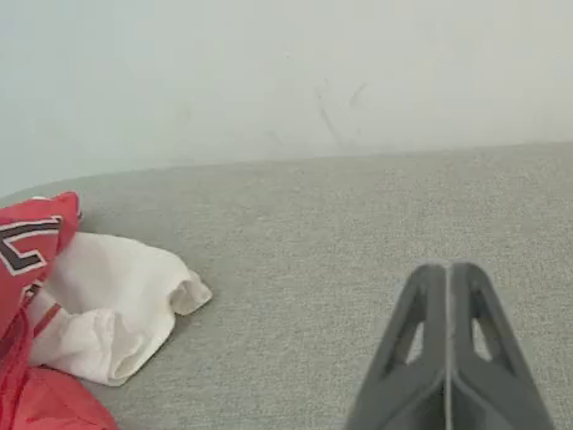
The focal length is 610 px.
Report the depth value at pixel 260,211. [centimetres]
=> Roughly 44.3 cm.
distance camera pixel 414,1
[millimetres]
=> That's 572 mm.
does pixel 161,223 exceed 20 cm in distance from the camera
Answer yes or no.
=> yes
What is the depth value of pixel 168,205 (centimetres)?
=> The depth is 48.6 cm.
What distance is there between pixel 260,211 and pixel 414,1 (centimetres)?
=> Best guess: 27.2 cm.
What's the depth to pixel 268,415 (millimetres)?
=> Close to 287 mm.
